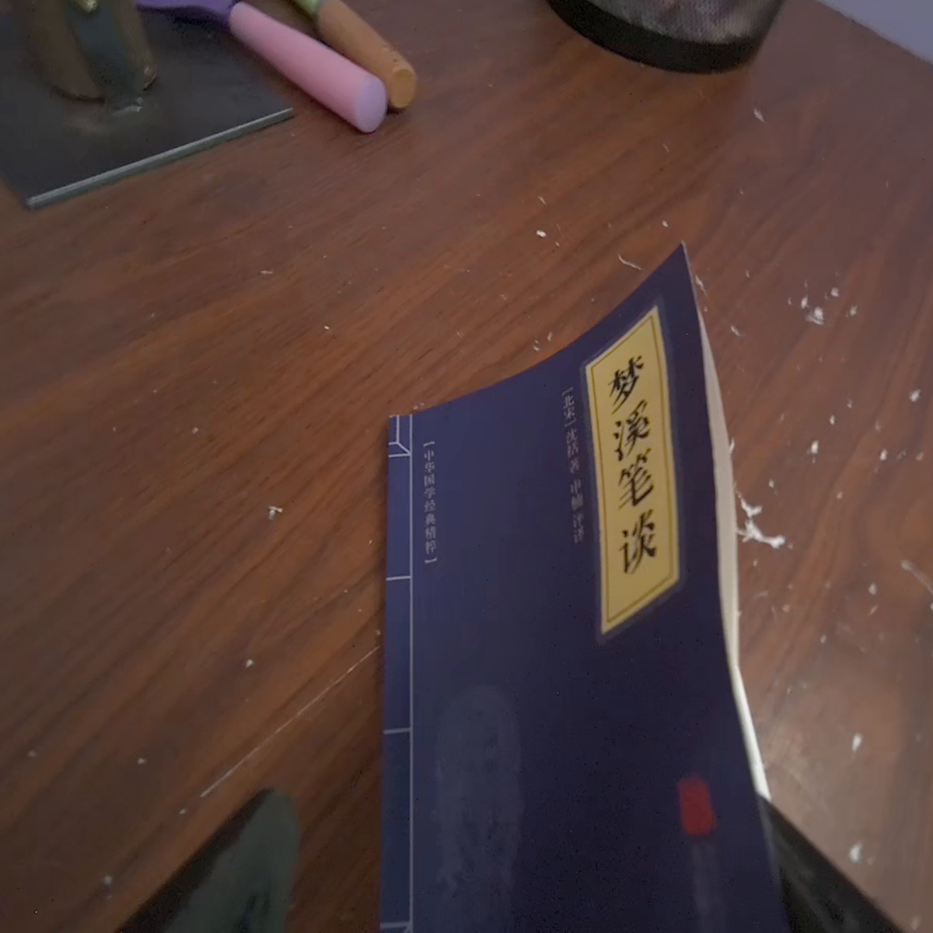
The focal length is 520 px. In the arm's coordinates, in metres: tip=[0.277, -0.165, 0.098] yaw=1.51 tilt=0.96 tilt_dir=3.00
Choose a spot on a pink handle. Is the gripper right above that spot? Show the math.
Pink handle: pixel (337, 82)
Where the gripper would land: (481, 785)
Error right in the image ≈ -0.088 m
Error up in the image ≈ 0.319 m
Image right, in the arm's axes = (cos(yaw), sin(yaw)) = (cos(1.51), sin(1.51)) = (0.061, 0.998)
Image up, in the arm's axes = (-sin(yaw), cos(yaw)) = (-0.998, 0.061)
Move = error right × image right + error up × image up = -0.088 × (0.061, 0.998) + 0.319 × (-0.998, 0.061) = (-0.324, -0.068) m
Goal = tip + move = (0.277, -0.165) + (-0.324, -0.068) = (-0.047, -0.233) m
Length of the move = √((-0.324)² + (-0.068)²) = 0.331 m
Lined up (within 0.02 m)? 0.331 ≥ 0.02, so no
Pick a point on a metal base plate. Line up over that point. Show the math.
Metal base plate: pixel (57, 144)
Where the gripper would land: (481, 785)
Error right in the image ≈ -0.214 m
Error up in the image ≈ 0.261 m
Image right, in the arm's axes = (cos(yaw), sin(yaw)) = (cos(1.51), sin(1.51)) = (0.061, 0.998)
Image up, in the arm's axes = (-sin(yaw), cos(yaw)) = (-0.998, 0.061)
Move = error right × image right + error up × image up = -0.214 × (0.061, 0.998) + 0.261 × (-0.998, 0.061) = (-0.274, -0.198) m
Goal = tip + move = (0.277, -0.165) + (-0.274, -0.198) = (0.003, -0.363) m
Length of the move = √((-0.274)² + (-0.198)²) = 0.338 m
Lined up before the move (within 0.02 m)? 0.338 ≥ 0.02, so no
